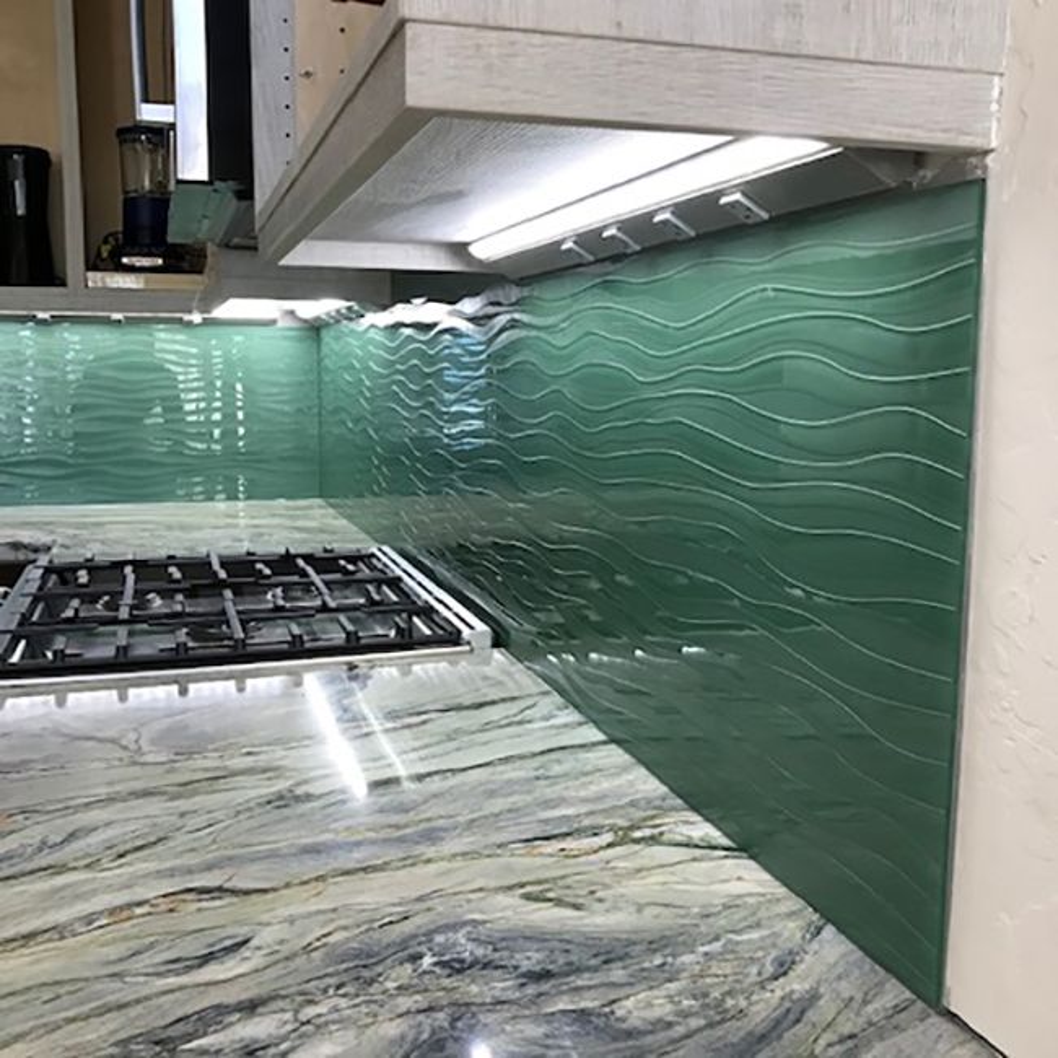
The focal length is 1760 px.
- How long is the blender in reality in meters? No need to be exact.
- 0.4 m
